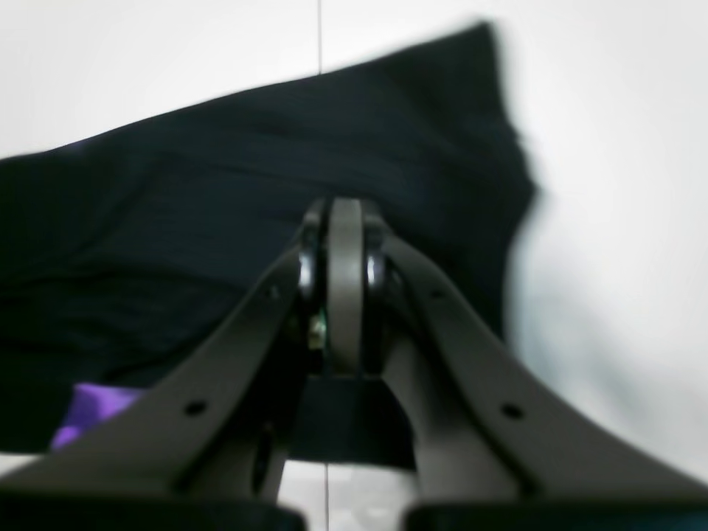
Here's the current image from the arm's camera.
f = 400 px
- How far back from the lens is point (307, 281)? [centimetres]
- I'd estimate 9.4 cm.
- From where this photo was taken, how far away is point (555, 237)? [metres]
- That's 0.192 m.
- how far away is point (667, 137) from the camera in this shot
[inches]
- It's roughly 7.2 in from the lens.
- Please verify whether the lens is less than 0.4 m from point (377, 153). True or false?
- True
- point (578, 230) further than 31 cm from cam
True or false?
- False
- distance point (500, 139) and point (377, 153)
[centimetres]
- Best guess: 6.1 cm.
